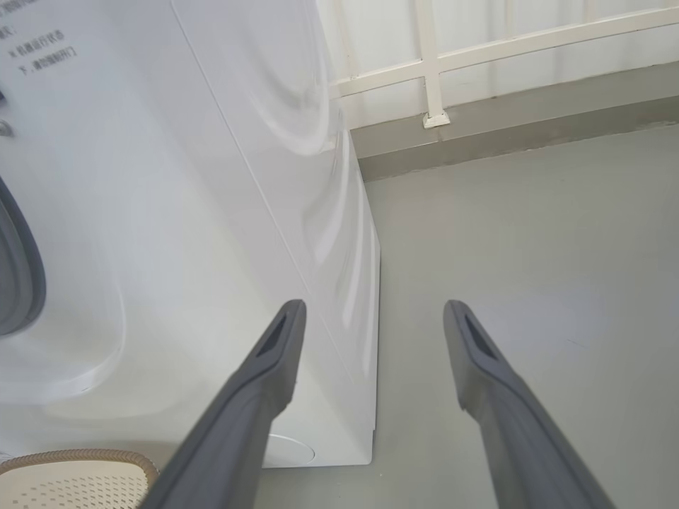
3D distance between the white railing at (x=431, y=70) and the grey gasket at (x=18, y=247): 0.83 meters.
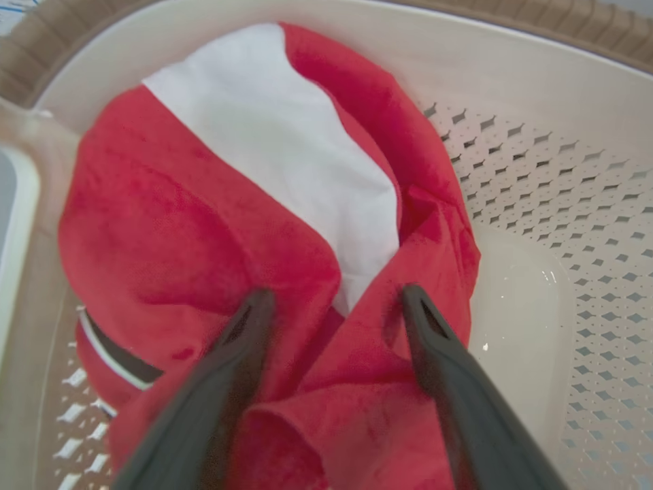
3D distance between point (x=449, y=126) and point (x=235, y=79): 0.09 meters.
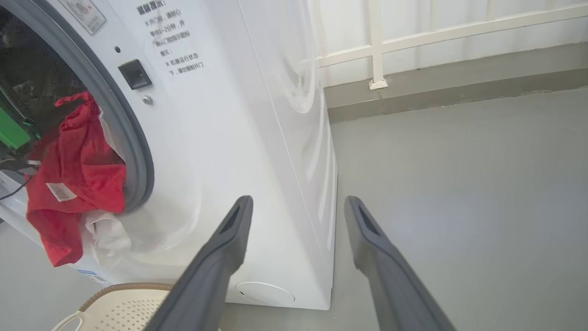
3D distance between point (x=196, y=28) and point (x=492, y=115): 0.87 meters.
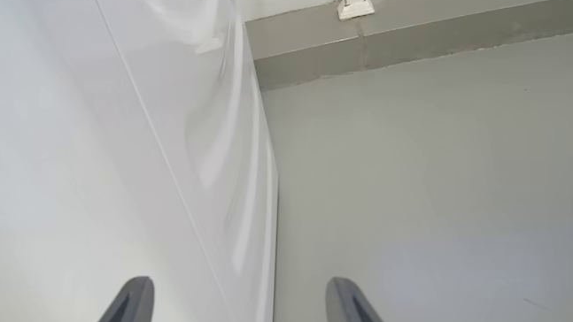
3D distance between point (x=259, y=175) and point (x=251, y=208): 0.08 meters.
